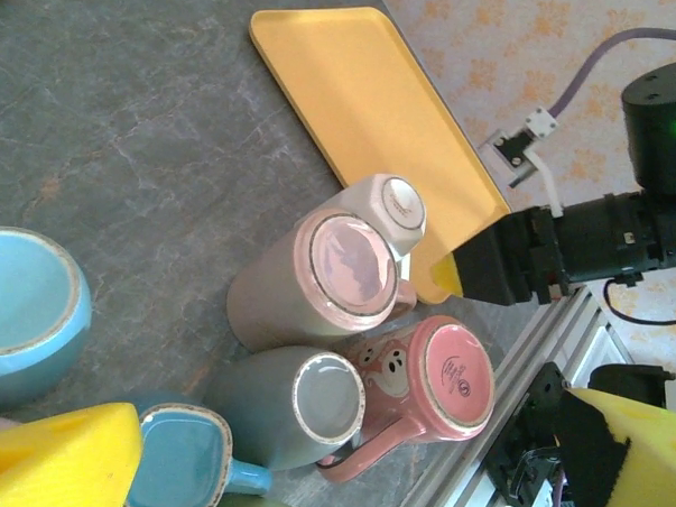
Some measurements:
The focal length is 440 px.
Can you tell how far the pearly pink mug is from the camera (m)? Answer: ~0.285 m
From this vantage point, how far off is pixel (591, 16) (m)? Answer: ~0.593 m
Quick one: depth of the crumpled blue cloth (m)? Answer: Not visible
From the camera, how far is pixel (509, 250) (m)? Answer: ~0.309 m
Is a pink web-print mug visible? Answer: Yes
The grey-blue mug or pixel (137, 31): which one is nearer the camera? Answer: The grey-blue mug
